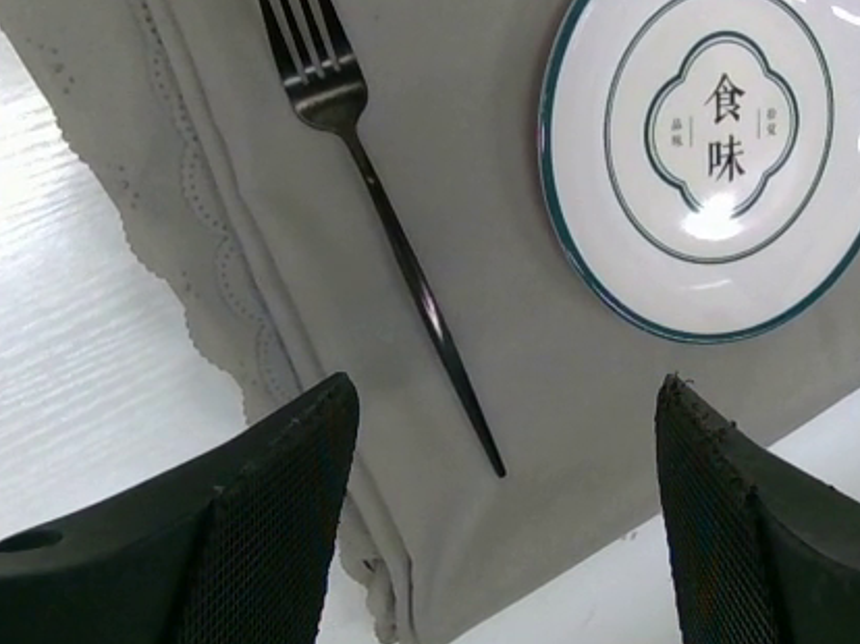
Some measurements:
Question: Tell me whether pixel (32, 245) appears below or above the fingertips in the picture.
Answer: above

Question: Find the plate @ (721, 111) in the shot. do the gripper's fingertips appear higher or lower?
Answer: lower

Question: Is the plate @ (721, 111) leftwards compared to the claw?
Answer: nope

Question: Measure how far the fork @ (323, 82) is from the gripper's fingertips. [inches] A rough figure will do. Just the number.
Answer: 7

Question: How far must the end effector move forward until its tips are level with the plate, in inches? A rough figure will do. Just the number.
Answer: 8

